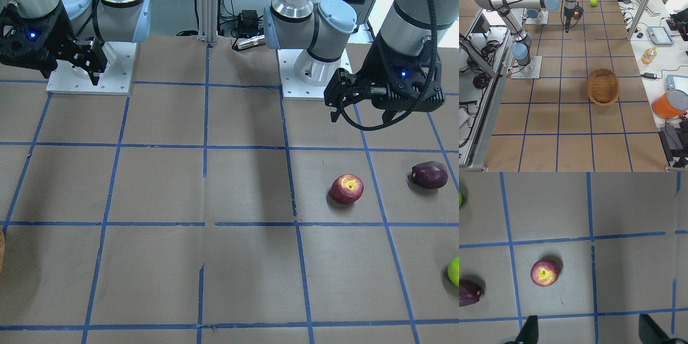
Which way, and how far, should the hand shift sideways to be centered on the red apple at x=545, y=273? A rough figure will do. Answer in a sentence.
My estimate is 9 centimetres left.
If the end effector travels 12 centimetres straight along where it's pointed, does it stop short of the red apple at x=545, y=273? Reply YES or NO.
YES
